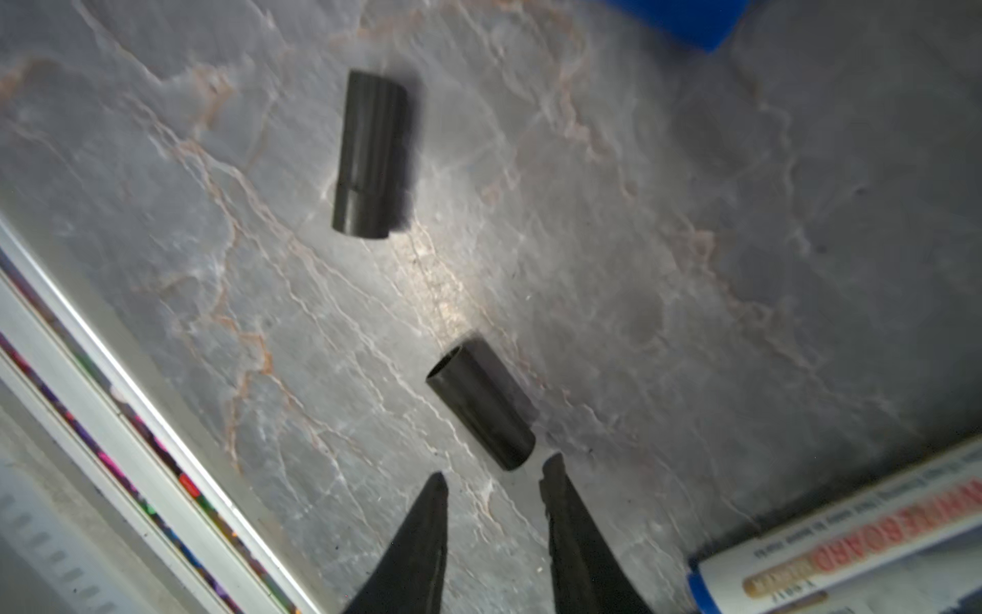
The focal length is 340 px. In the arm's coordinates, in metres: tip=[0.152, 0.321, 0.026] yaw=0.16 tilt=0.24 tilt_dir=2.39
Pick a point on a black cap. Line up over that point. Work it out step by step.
Black cap: at (481, 407)
Going straight down, the gripper lands at: (497, 467)
Error right in the image ~ -0.005 m
Error up in the image ~ 0.020 m
Image right, in the arm's axes = (cos(yaw), sin(yaw)) = (cos(0.16), sin(0.16)) = (0.987, 0.159)
Image up, in the arm's axes = (-sin(yaw), cos(yaw)) = (-0.159, 0.987)
Move = error right * image right + error up * image up = -0.005 * (0.987, 0.159) + 0.020 * (-0.159, 0.987) = (-0.008, 0.019) m
Target = tip + move = (0.152, 0.321) + (-0.008, 0.019) = (0.144, 0.340) m
Length of the move = sqrt((-0.008)**2 + 0.019**2) = 0.021 m
Lined up before the move (within 0.02 m)? 0.021 >= 0.02, so no
